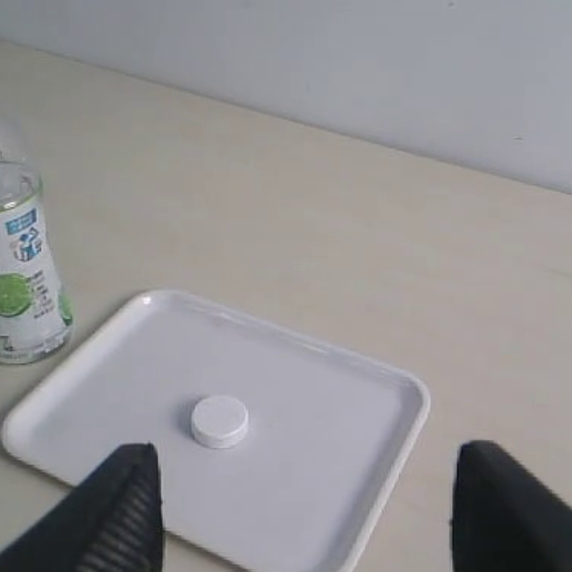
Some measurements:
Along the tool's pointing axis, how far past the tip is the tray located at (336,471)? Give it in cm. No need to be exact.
34 centimetres
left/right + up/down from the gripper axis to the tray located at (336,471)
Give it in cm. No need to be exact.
right: 3 centimetres, down: 22 centimetres
